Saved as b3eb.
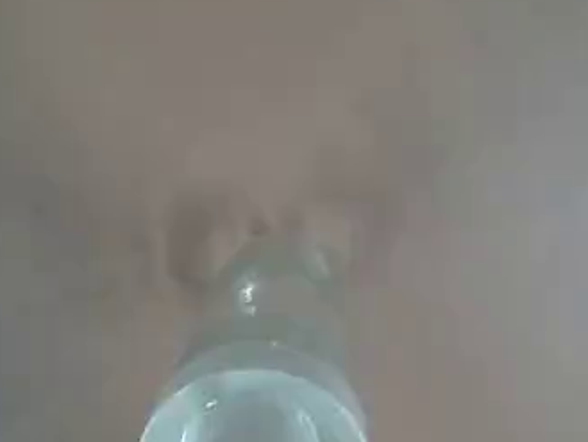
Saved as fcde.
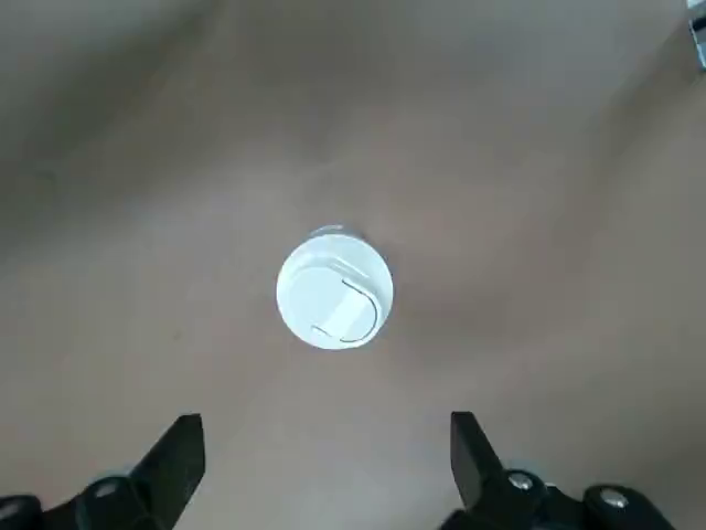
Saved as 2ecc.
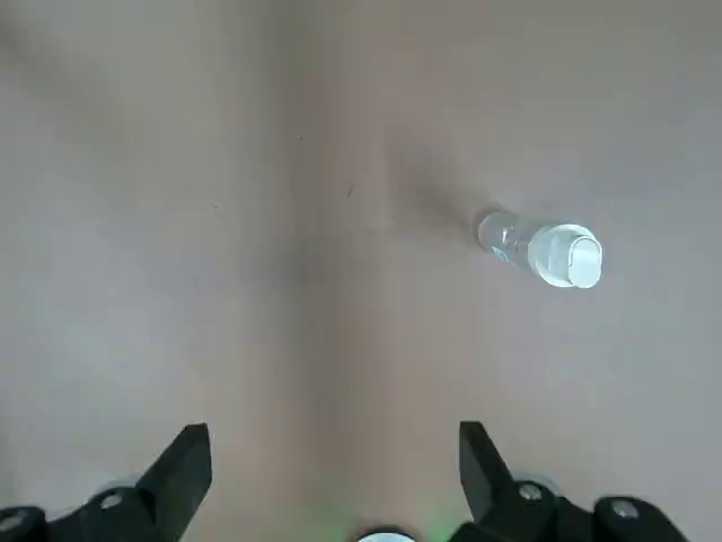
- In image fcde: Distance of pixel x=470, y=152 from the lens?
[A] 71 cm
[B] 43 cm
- B
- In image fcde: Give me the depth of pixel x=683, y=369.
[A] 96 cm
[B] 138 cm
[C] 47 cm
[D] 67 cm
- C
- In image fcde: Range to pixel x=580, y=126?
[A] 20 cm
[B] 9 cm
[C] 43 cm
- C
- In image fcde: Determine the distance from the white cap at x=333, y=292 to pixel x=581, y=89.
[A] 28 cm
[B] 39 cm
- B
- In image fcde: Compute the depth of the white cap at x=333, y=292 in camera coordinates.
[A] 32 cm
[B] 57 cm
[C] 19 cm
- C
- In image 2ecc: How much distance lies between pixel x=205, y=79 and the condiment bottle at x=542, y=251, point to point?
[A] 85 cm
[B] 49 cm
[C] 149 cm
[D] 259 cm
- B
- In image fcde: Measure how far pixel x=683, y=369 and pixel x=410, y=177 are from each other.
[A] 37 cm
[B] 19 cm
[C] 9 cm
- A
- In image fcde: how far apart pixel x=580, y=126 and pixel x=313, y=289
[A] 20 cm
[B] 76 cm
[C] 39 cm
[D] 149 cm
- C
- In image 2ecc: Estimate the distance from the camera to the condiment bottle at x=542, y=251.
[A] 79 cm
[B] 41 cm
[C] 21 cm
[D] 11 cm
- B
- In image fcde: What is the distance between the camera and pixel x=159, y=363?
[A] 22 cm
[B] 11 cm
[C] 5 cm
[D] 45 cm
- D
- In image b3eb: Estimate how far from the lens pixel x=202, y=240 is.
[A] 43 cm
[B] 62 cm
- A
